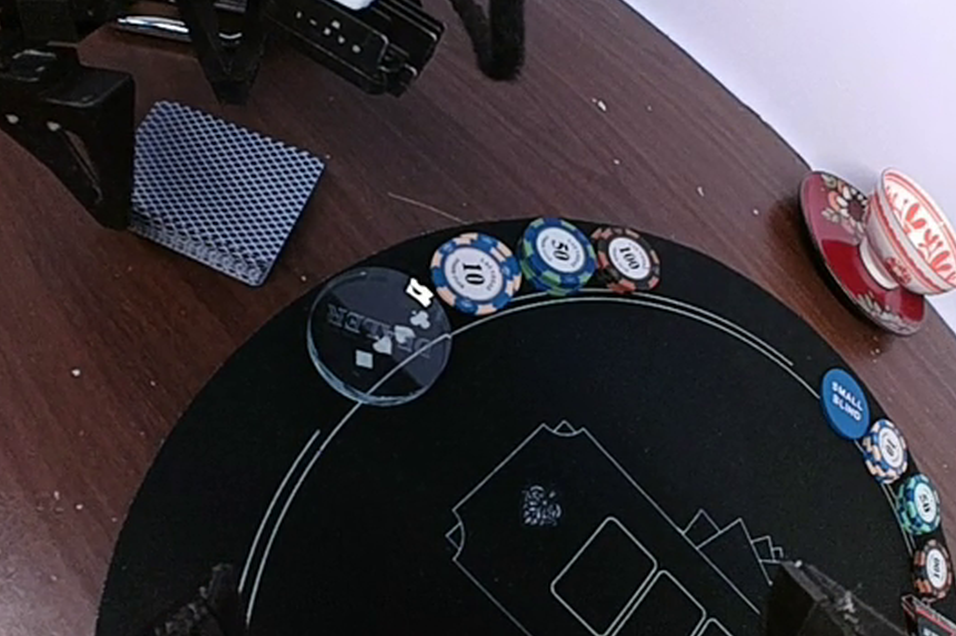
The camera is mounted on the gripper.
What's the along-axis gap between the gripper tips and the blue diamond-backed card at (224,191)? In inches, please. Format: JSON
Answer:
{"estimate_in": 7.0}
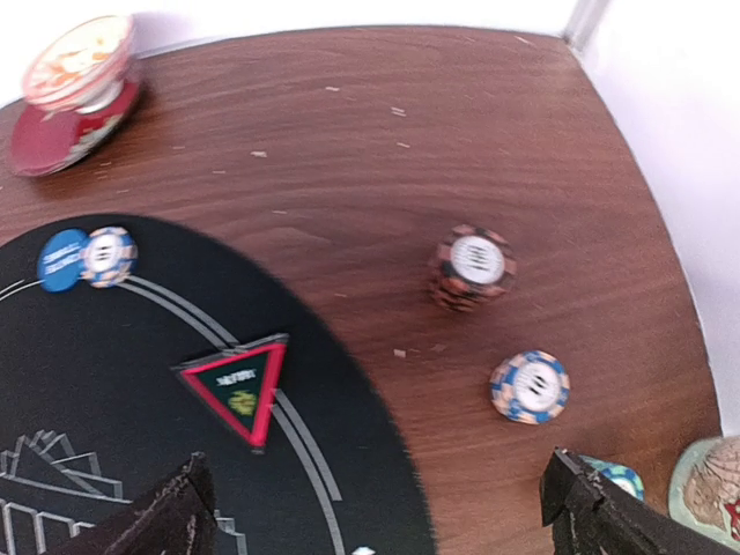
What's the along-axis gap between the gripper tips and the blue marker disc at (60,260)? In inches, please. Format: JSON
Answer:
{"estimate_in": 5.7}
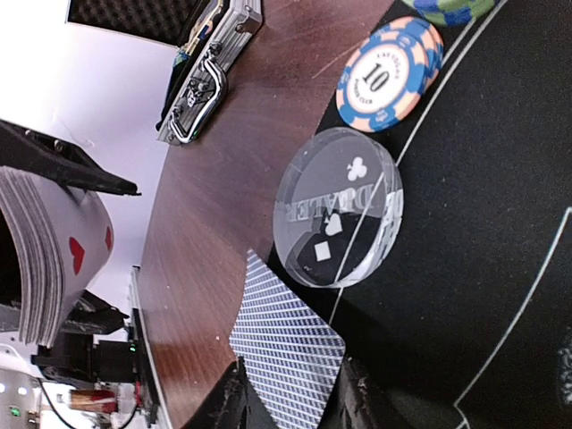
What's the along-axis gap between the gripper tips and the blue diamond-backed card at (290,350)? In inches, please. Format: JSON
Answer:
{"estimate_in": 0.8}
